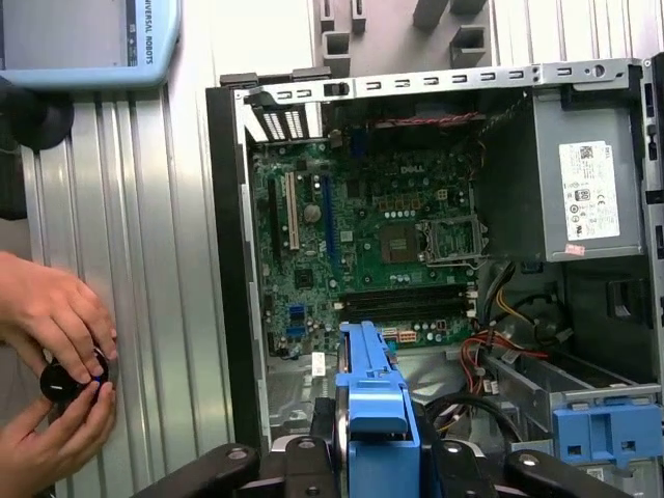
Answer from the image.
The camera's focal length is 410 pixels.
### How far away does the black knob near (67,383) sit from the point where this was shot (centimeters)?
about 43.4 centimeters

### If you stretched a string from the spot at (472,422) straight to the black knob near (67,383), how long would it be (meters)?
about 0.432 meters

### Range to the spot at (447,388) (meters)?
about 0.479 meters

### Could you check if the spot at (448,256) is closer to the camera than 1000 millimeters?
yes

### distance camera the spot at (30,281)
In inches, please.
about 17.1 inches

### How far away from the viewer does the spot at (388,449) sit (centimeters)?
about 11.6 centimeters

